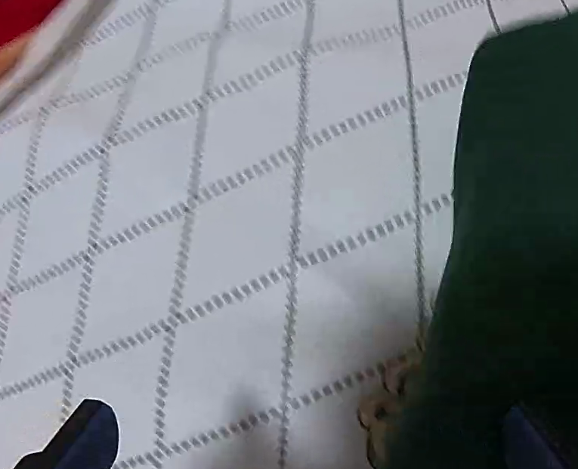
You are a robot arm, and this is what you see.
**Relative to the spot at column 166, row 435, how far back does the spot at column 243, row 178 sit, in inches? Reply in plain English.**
Roughly 1.7 inches.

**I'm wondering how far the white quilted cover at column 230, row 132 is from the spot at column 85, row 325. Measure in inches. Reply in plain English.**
Looks like 5.5 inches.

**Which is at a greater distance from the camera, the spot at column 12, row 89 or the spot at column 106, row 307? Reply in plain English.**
The spot at column 12, row 89, I'd say.

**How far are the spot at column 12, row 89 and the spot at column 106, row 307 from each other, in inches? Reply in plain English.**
Around 8.1 inches, point to point.

